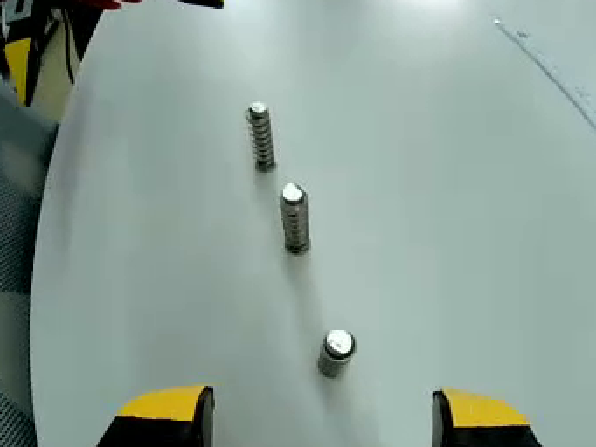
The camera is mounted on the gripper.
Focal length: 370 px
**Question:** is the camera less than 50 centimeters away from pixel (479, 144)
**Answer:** yes

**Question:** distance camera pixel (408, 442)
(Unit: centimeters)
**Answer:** The depth is 18 centimeters.

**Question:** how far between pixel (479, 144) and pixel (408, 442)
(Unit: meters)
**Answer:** Somewhere around 0.25 meters.

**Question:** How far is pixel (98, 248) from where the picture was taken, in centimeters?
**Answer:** About 25 centimeters from the camera.

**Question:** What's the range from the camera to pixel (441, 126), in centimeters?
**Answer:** Roughly 30 centimeters.

